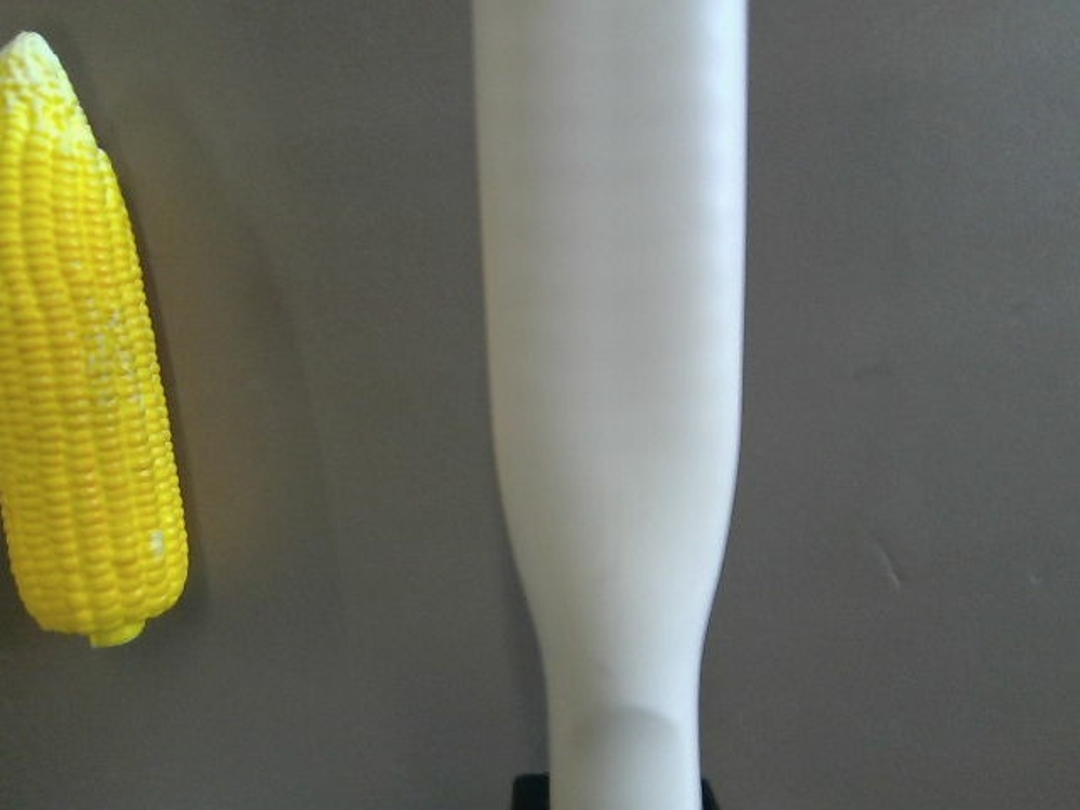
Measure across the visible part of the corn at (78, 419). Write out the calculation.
Actual size ≈ 19.2 cm
Opposite edges: (20, 35), (112, 644)
Size in pixels = √((112 - 20)² + (644 - 35)²) = 616 px
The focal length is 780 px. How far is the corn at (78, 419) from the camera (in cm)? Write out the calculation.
Distance from the camera = focal length · actual size / size in pixels = 780 · 19.2 / 616 = 24.3 cm
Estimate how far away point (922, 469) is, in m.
0.257
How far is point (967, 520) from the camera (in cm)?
25.9
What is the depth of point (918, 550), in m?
0.262
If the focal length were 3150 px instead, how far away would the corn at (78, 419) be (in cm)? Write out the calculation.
Distance from the camera = focal length · actual size / size in pixels = 3150 · 19.2 / 616 = 98.2 cm
